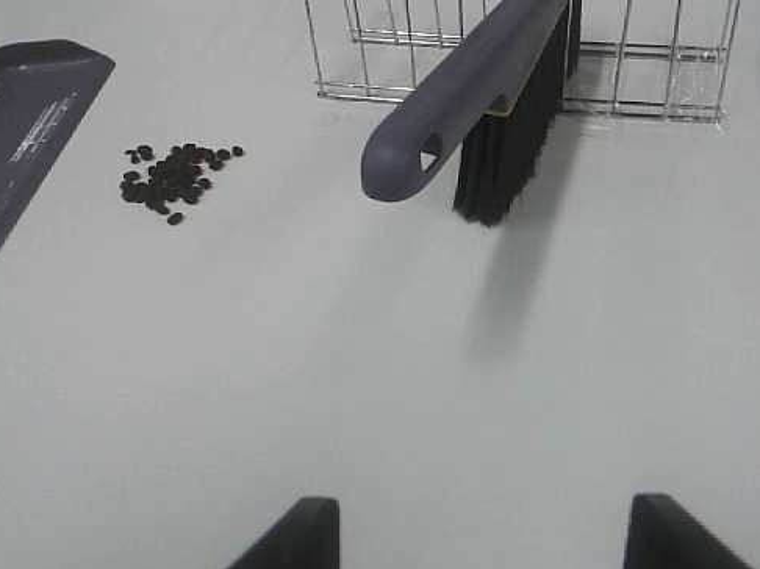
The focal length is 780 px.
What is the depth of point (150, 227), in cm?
51.1
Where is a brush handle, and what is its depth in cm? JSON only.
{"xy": [482, 77], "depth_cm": 36.9}
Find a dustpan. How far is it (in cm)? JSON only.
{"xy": [39, 86], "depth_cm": 61.3}
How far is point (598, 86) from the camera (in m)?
0.591
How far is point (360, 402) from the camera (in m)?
0.419
